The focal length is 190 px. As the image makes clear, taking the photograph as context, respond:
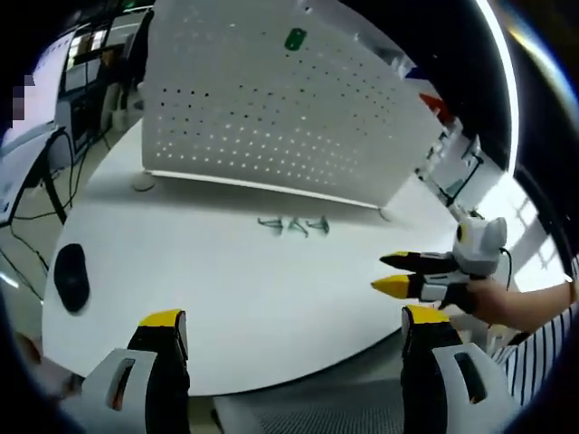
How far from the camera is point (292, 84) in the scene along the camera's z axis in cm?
27.0

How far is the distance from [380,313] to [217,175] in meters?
0.430

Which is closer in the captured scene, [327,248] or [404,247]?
[327,248]

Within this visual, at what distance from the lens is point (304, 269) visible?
0.321 meters

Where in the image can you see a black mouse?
(71, 277)

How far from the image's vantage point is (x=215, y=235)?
0.969ft

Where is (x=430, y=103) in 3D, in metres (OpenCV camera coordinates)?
(2.896, -2.477, 2.665)

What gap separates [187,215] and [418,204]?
1123 millimetres

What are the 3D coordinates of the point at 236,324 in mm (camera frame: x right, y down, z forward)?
(-71, 132, 214)

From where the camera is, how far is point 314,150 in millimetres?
390

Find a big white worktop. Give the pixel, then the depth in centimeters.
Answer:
[235,289], 24.9 centimeters

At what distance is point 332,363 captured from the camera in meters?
0.217

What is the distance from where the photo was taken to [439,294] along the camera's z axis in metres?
0.165

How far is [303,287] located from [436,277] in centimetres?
20.0

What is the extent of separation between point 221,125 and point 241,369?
37.5 centimetres

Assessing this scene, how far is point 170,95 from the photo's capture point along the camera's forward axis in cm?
21.9

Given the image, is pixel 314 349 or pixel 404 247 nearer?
pixel 314 349

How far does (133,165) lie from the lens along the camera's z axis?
30.6cm

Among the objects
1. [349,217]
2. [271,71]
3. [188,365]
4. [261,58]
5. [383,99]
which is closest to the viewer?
[188,365]

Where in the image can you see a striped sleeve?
(534, 348)
